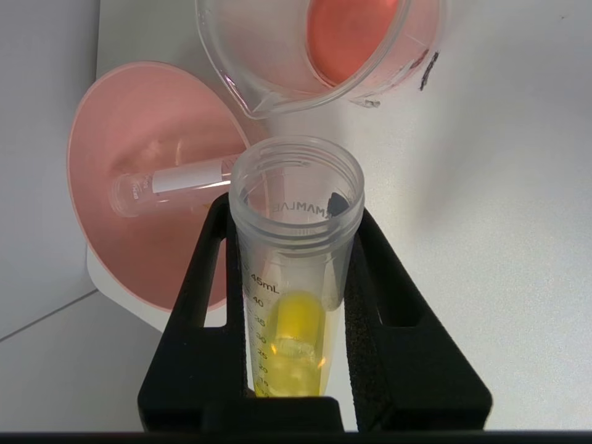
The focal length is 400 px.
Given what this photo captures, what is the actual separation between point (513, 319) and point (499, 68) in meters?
0.14

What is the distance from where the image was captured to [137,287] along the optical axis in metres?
0.26

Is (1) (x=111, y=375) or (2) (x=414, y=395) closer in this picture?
(2) (x=414, y=395)

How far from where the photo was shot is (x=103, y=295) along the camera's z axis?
42.8 centimetres

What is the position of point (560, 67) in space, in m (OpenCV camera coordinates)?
(0.125, -0.074, 0.202)

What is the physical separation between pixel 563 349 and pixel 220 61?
0.787ft

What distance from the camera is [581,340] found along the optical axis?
0.23 meters

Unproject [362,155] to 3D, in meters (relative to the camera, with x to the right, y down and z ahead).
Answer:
(0.040, -0.041, 0.251)

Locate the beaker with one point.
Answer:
[259,68]

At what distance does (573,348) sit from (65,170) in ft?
1.23

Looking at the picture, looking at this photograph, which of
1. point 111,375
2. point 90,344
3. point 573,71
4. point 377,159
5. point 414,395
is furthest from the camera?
point 111,375

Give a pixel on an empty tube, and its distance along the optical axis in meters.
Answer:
(172, 185), 0.250 meters

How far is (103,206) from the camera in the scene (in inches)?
10.59

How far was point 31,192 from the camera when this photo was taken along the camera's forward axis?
0.973 feet

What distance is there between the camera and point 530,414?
0.26 m

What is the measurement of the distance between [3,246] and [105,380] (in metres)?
0.28

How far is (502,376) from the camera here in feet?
0.84

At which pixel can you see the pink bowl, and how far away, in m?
[110,147], 0.263 m

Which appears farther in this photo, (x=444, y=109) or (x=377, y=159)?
(x=377, y=159)

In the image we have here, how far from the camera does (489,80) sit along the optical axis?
214 mm
